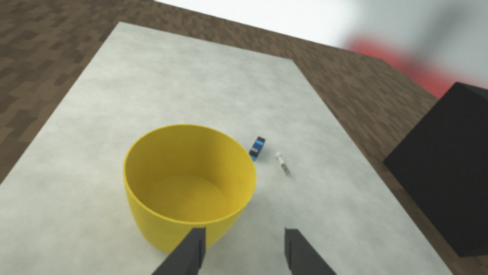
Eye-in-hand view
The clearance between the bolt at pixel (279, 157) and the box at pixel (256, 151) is 3.1 centimetres.
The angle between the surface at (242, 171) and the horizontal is 85 deg.
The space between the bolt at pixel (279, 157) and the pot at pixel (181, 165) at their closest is 13.8 centimetres.
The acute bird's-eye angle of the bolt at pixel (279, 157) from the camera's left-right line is 72 deg.
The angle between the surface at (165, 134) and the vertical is 3 deg.
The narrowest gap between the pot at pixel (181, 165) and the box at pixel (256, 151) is 9.8 centimetres.
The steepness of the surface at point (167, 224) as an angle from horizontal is 89 deg.
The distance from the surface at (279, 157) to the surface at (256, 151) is 5.9 centimetres.
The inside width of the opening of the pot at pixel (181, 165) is 16.1 centimetres.
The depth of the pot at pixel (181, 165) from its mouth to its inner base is 10.0 centimetres.
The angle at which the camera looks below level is 37 deg.
